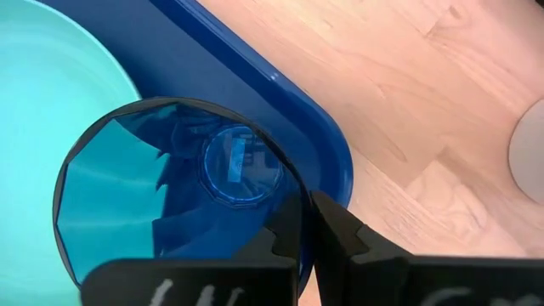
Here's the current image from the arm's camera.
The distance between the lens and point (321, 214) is 8.1 cm.
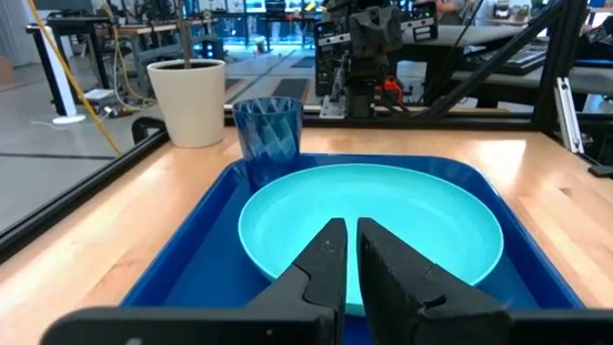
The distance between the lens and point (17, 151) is 292.0 cm.
